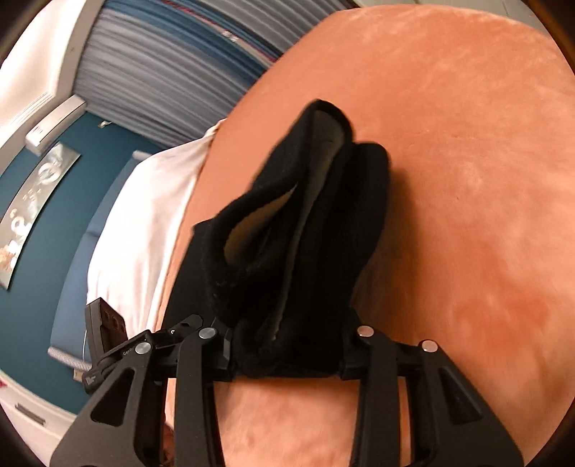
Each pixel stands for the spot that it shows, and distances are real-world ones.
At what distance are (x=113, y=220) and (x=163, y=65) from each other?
5.594 feet

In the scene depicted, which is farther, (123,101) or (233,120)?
(123,101)

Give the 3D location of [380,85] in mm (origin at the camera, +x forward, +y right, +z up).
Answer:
(231, 130, 208)

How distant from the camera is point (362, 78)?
0.895ft

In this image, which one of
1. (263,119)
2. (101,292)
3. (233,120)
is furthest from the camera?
(233,120)

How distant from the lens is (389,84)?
0.710 ft

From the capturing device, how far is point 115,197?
5.092 feet

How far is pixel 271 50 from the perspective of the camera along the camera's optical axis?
1.43 m

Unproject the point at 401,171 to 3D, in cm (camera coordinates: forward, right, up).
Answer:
(16.5, 9.8, 5.6)

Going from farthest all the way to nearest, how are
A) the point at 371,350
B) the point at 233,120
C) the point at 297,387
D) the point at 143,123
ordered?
the point at 143,123 → the point at 233,120 → the point at 297,387 → the point at 371,350

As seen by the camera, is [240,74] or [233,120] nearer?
[233,120]

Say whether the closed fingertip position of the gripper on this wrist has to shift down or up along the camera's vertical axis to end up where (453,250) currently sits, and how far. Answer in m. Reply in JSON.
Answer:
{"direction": "up", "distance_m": 0.028}

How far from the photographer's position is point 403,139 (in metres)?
0.17

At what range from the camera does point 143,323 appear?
2.434ft

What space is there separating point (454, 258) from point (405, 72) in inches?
10.02

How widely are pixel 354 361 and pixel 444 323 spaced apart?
0.07 meters

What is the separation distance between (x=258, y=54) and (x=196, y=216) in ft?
5.64

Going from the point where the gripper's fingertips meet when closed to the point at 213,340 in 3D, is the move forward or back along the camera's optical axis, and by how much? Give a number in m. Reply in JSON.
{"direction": "back", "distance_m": 0.054}

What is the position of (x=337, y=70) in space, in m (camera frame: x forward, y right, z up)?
(0.359, 0.109, 0.350)

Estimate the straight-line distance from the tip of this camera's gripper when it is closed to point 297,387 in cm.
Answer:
9.0

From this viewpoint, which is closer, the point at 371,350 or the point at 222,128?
the point at 371,350

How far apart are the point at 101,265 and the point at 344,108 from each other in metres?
1.16

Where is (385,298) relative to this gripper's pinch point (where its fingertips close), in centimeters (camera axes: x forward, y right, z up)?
(0.6, 6.6, -0.6)

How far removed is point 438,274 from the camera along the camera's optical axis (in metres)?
0.11

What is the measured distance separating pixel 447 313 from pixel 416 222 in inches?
2.68

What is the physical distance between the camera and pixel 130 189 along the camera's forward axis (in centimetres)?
101.3

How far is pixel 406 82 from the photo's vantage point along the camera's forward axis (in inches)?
7.61
